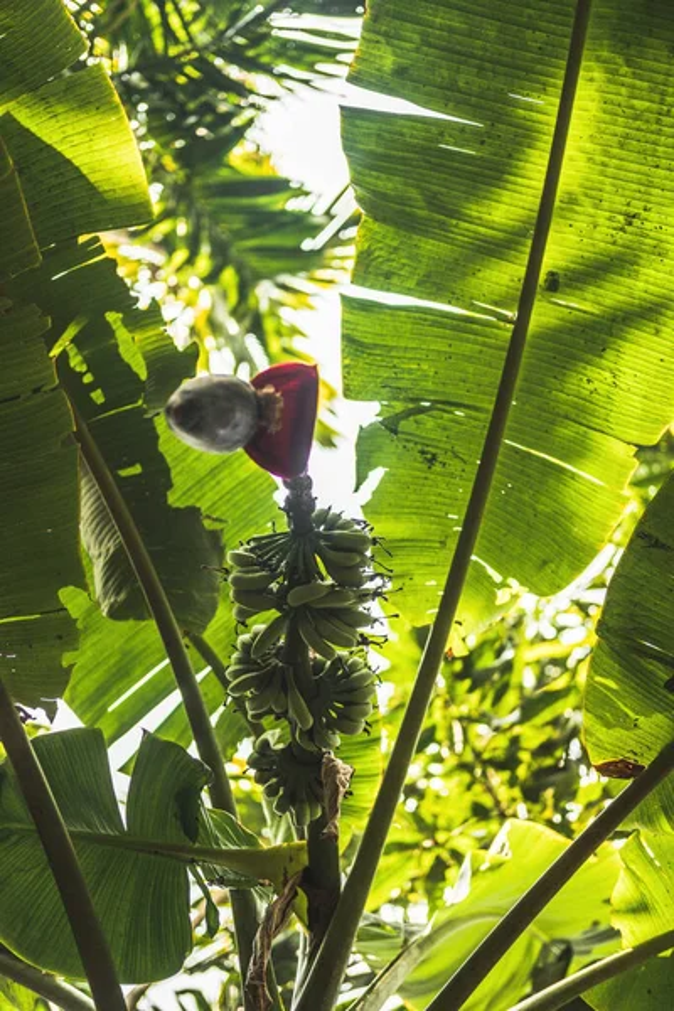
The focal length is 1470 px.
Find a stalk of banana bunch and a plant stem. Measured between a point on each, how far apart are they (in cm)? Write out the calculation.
Stalk of banana bunch: at (304, 644), depth ≈ 286.3 cm
Plant stem: at (177, 664), depth ≈ 332.3 cm
Offset in the image plane ≈ 30.9 cm
Depth offset = 332.3 - 286.3 = 46.0 cm
Straight-line distance = √(offset in the image plane² + depth offset²) = √(30.9² + 46.0²) = 55.4 cm
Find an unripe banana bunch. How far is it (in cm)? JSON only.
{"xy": [288, 777], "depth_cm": 292.3}
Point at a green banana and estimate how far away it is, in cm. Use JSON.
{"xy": [297, 705], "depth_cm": 282.6}
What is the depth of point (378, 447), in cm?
368.6
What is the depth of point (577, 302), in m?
3.472
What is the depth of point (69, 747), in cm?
317.9
